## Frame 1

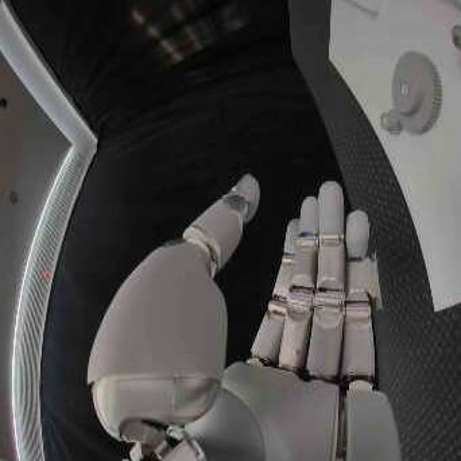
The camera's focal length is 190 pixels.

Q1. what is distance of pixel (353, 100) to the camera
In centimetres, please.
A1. 22.1 centimeters

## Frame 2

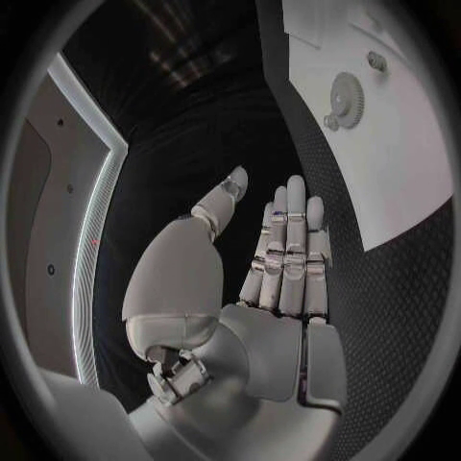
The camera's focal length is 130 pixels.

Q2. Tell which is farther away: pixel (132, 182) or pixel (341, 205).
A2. Pixel (132, 182)

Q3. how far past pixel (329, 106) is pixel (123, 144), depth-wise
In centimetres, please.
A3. 118.2 centimeters

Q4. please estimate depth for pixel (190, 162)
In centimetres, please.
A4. 89.2 centimeters

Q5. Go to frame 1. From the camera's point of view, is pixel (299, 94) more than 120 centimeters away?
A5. No

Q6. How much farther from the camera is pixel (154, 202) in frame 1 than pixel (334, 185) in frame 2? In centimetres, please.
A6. 74.9 centimeters

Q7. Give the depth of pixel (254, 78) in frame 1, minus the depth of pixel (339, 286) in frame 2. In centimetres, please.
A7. 89.2 centimeters

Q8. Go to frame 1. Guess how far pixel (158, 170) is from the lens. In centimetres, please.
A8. 102.8 centimeters

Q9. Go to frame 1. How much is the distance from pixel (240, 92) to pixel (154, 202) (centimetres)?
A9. 75.2 centimeters

